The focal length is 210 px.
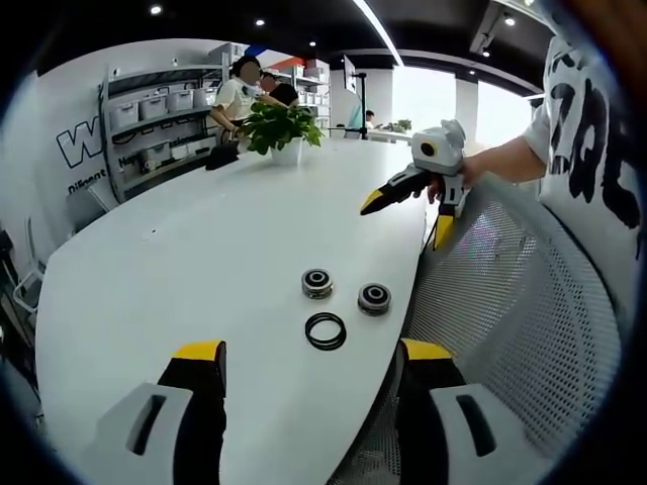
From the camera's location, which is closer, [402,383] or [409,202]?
[402,383]

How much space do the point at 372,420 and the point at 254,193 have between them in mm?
626

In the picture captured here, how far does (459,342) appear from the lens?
0.577ft

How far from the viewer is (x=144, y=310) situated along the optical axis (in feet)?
0.799

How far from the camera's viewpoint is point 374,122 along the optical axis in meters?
4.127

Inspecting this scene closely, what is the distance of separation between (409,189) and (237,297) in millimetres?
318

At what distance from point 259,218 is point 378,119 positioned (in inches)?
187.82

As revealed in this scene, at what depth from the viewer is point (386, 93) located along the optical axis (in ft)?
12.344

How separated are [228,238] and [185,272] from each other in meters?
0.117

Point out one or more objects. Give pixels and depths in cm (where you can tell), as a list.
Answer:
- wheels (318, 284): 27.5 cm
- rings (326, 330)

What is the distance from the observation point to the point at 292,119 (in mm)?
755

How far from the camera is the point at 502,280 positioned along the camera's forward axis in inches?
6.39

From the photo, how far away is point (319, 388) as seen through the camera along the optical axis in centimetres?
17.8

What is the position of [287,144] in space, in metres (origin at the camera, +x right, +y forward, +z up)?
(-0.141, 0.845, 0.436)

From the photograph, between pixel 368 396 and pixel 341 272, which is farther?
pixel 341 272

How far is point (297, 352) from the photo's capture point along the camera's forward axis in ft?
0.702

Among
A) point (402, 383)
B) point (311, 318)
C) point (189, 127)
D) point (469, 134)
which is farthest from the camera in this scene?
point (469, 134)

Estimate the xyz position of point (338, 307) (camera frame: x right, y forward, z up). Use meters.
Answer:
(0.023, 0.265, -0.079)
